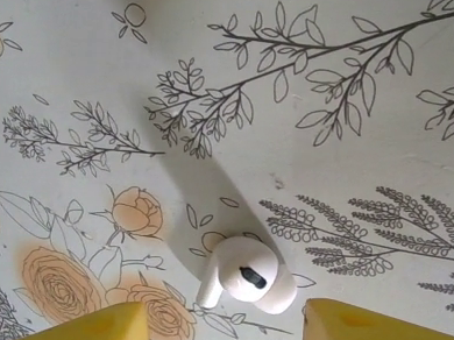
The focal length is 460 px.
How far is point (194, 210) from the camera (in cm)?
12.6
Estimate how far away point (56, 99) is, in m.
0.13
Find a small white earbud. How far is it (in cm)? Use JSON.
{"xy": [245, 269], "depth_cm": 11.7}
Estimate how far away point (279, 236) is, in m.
0.12
